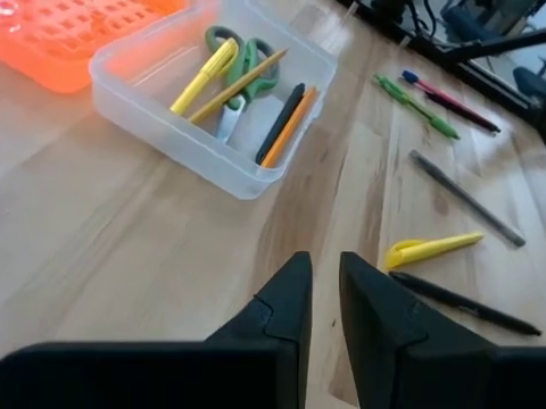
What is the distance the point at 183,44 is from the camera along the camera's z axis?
0.321m

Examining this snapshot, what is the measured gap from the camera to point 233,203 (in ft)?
0.815

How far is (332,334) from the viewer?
21.4cm

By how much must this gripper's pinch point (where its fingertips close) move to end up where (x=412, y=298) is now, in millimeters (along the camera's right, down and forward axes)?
(12, -1, -35)

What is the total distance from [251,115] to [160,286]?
0.570 ft

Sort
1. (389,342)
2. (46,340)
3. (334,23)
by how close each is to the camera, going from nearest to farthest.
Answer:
1. (389,342)
2. (46,340)
3. (334,23)

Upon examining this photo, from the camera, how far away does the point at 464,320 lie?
266 mm

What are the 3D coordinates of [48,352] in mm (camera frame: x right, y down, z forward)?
(-21, 14, 36)

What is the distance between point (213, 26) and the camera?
350mm

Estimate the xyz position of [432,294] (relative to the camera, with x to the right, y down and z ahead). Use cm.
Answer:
(11.9, 6.7, 26.6)

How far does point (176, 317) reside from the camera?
0.186 m

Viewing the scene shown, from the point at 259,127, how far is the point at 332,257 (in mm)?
126

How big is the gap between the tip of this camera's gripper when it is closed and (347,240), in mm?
166

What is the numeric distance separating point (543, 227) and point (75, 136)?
48.7cm

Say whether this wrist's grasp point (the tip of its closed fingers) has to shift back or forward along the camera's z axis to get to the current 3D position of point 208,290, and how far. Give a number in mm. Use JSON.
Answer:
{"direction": "forward", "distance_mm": 93}

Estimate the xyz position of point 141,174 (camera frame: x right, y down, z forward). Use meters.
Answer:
(-0.081, -0.019, 0.233)

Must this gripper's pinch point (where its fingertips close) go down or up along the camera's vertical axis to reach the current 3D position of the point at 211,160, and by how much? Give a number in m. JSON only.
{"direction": "up", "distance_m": 0.047}

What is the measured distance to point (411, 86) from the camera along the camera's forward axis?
52.6cm

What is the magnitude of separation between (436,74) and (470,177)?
278 mm

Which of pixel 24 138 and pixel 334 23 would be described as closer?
pixel 24 138

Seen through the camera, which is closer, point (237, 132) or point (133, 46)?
point (133, 46)

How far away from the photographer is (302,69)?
37.6 centimetres

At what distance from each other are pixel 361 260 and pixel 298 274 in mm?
20

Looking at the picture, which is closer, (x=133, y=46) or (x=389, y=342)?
(x=389, y=342)

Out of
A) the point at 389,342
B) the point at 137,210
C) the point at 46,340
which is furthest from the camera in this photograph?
the point at 137,210

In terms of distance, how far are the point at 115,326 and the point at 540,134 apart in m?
0.774

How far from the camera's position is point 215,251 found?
21.9 cm
